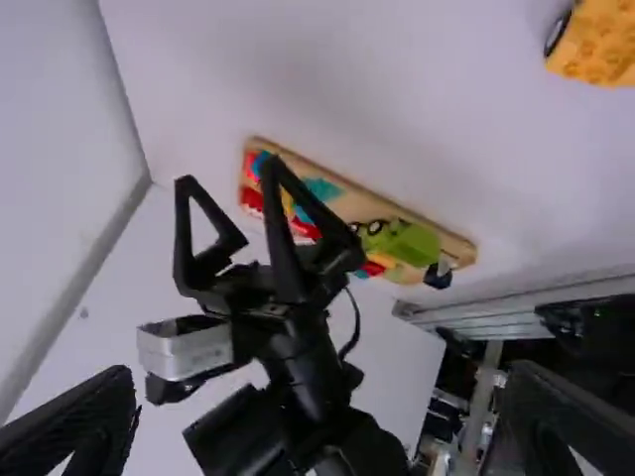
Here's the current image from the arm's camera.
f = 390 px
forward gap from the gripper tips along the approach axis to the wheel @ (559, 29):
21.3 cm
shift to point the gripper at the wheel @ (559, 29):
Right 15.3 cm, then up 8.8 cm
